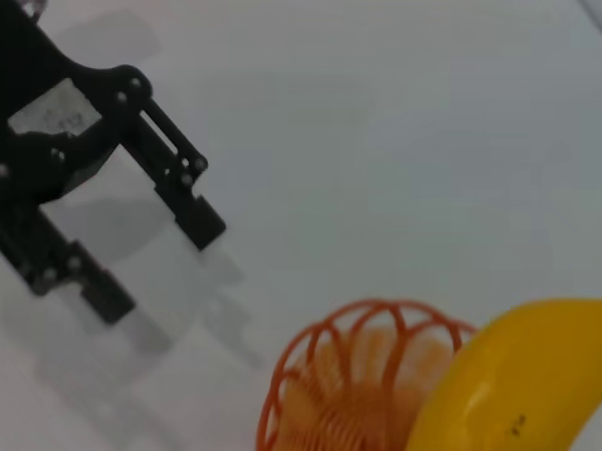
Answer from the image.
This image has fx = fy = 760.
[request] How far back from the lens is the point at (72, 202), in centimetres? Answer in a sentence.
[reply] The point at (72, 202) has a depth from the camera of 38.9 cm.
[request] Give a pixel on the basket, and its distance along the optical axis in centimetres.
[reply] (320, 415), 32.6 cm
